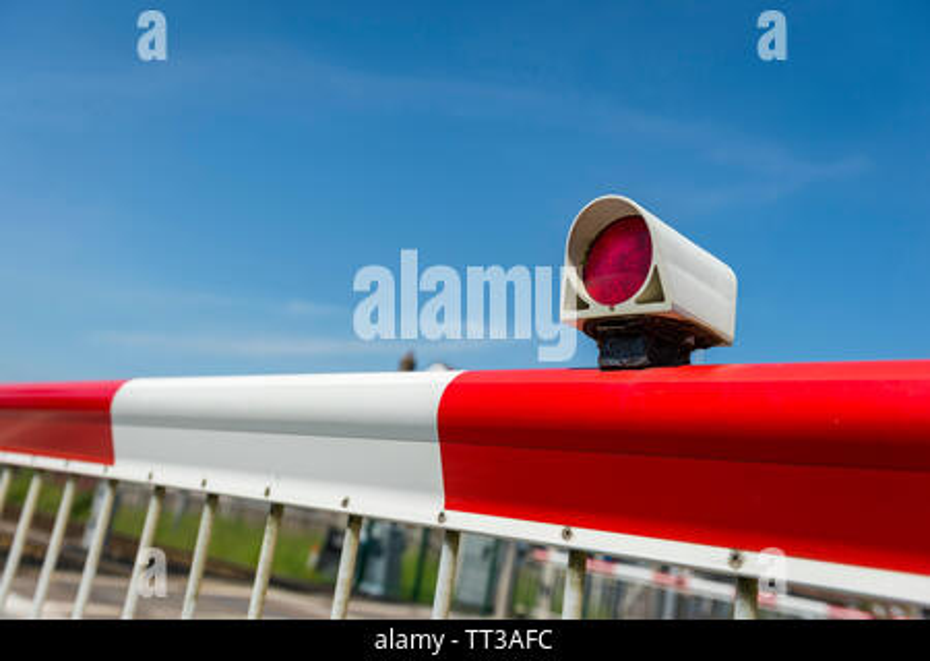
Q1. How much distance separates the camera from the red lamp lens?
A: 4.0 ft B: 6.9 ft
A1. A: 4.0 ft

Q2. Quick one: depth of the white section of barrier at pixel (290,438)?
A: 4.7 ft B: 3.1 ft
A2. A: 4.7 ft

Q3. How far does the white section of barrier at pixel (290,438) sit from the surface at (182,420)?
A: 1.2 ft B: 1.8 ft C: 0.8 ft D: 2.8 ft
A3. C: 0.8 ft

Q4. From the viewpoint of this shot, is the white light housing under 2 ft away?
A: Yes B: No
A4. B: No

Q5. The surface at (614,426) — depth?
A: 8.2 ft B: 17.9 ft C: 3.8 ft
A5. C: 3.8 ft

